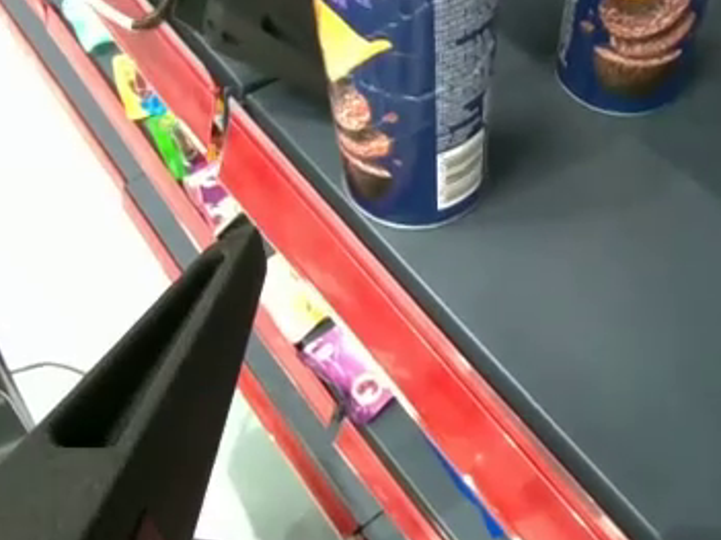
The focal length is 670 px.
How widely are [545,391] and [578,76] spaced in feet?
0.545

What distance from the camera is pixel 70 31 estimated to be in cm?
109.2

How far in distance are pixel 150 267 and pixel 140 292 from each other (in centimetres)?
5.5

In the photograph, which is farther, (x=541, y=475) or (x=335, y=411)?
(x=335, y=411)

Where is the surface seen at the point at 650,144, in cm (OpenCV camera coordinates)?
(13.9, -6.0, 30.8)

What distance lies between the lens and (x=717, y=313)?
9.95 inches

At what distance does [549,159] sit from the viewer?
1.013 ft

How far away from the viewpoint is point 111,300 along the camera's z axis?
139.7 cm

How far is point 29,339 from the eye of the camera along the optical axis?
1.392 metres

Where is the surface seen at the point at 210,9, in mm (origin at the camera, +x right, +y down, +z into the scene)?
(-66, -117, 319)

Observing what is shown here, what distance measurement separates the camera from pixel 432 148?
253 millimetres

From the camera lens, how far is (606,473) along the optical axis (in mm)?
222

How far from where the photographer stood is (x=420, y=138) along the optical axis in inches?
9.74

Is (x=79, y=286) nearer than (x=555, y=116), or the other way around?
(x=555, y=116)

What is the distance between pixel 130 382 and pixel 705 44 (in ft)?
1.186

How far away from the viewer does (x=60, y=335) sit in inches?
54.37

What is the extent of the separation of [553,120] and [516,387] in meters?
0.147

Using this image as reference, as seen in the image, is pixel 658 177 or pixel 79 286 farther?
pixel 79 286

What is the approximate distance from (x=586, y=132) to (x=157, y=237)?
115.9cm

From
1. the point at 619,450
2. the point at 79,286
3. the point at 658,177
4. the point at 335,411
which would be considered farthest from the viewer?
the point at 79,286

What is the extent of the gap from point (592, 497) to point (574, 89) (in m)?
0.203

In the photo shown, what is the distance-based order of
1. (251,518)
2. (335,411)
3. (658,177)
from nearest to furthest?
(658,177)
(335,411)
(251,518)

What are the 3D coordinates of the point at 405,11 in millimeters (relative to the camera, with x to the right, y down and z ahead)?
(14, -78, 204)
